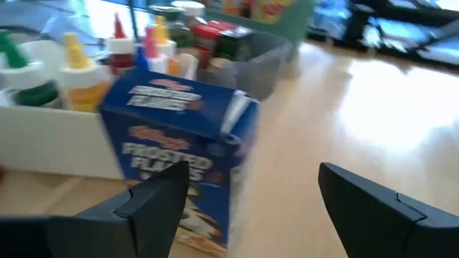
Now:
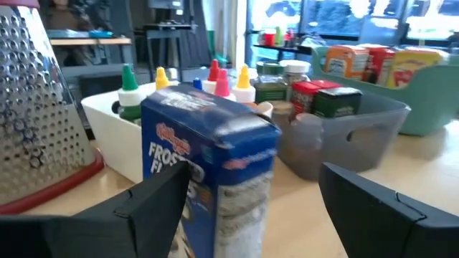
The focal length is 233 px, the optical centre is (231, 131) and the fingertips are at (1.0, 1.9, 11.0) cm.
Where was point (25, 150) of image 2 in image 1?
out of view
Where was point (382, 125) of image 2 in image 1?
[277, 60]
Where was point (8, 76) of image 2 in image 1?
out of view
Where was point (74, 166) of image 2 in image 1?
out of view
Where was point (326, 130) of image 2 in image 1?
[239, 71]
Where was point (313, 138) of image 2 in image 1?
[228, 79]
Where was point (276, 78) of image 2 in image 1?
[176, 24]
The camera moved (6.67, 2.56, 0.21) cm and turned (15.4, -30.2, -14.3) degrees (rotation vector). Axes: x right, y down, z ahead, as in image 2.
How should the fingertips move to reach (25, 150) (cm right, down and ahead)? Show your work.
Same point in image 1: out of view, so can't triangulate
Depth by eye ≈ 22.2 cm
Right of the camera ≈ -19.9 cm
Down from the camera ≈ 1.8 cm
Offset = (right, down, depth) − fingertips = (-19.9, 1.8, 22.2) − (1.0, 1.9, 11.0) = (-20.9, -0.1, 11.2) cm
Would closing now pinch that exact spot? no
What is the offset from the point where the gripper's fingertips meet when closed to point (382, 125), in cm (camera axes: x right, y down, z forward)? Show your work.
Same point in image 1: (277, 60)
Lens distortion: small
Corrected for the turn = (277, 60) rotated by (-15.4, 30.2, 14.3) degrees = (444, 149)
Disparity in x = 444 − 382 = 62 px
Pixels from centre = 444 − 231 = 213 px
Depth = (focal length × move right − pixels from centre × move ahead) ÷ disparity = (233 × 6.67 − 213 × 0.21) ÷ 62 = (1554.11 − 44.73) ÷ 62 = 1509.38 ÷ 62 = 24.3 cm
Right of the camera ≈ 15.9 cm
Down from the camera ≈ -0.7 cm
Offset = (right, down, depth) − fingertips = (15.9, -0.7, 24.3) − (1.0, 1.9, 11.0) = (14.9, -2.6, 13.3) cm
Would closing now pinch that exact spot? no
